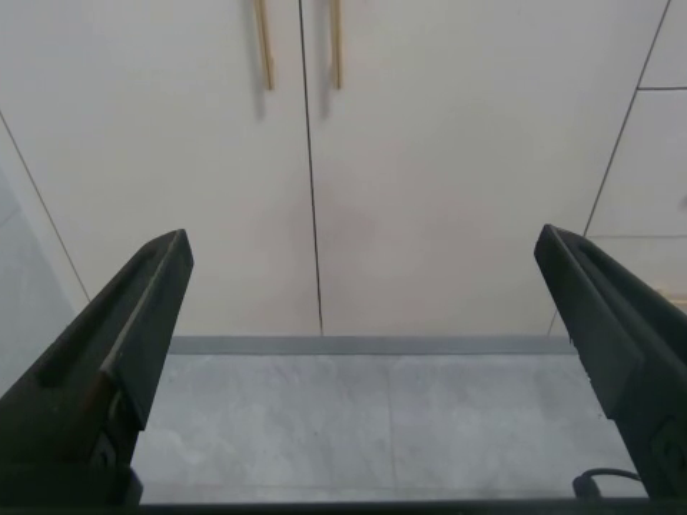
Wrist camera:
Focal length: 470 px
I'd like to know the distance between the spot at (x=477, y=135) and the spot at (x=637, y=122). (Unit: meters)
about 0.20 meters

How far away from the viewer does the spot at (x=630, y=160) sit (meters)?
about 0.64 meters

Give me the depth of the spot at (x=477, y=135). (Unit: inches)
about 24 inches

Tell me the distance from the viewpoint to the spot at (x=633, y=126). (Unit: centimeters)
about 61 centimeters

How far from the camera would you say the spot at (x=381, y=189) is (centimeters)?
about 67 centimeters

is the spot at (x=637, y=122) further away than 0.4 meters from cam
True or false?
true

